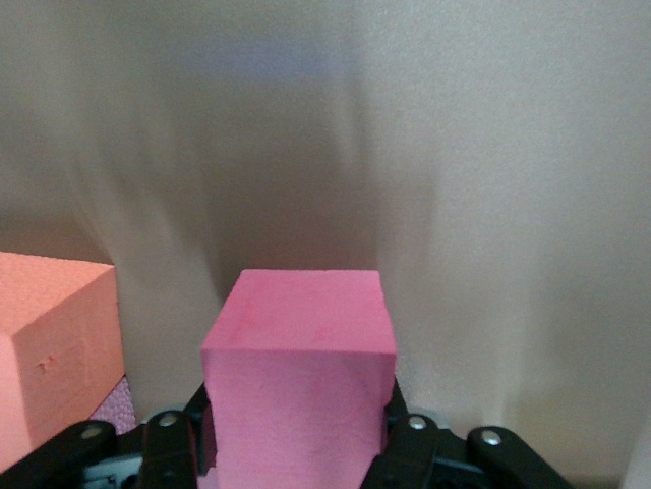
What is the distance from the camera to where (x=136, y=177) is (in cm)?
16.1

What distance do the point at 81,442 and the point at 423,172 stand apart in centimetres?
14.0

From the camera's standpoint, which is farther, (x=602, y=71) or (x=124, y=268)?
(x=124, y=268)

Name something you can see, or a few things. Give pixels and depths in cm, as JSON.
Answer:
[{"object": "orange cube", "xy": [51, 352], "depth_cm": 14.2}, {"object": "pink cube", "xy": [298, 377], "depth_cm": 11.5}]

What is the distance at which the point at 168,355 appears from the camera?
192 mm

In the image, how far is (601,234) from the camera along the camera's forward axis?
0.523 ft

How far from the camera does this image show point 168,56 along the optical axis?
0.144 meters

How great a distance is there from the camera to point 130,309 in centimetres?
18.4

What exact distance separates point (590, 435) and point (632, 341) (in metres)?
0.056

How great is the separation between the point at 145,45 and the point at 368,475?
156 millimetres

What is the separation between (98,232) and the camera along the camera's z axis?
0.561ft

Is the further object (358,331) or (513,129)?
(513,129)

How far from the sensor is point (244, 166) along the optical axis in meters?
0.157

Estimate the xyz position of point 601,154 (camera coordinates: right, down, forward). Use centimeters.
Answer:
(10.4, -3.6, 14.8)

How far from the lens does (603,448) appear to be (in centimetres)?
19.9

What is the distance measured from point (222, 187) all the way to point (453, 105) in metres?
0.095

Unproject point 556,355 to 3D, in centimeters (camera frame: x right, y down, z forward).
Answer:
(10.5, 4.9, 18.1)

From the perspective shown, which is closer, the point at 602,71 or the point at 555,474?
the point at 555,474
